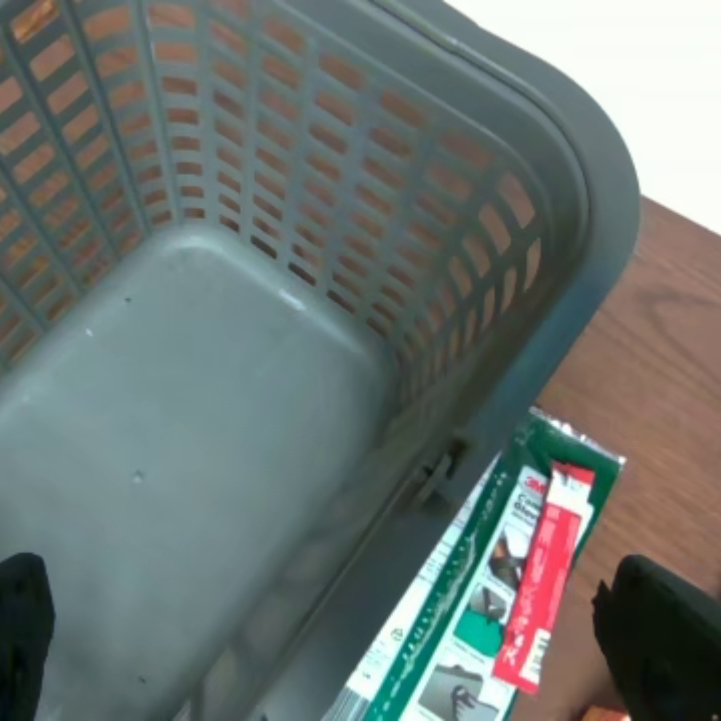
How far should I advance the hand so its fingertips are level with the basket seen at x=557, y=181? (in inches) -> 7.8 inches.
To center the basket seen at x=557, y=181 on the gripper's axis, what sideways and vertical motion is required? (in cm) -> Right 9.6 centimeters, up 2.2 centimeters.
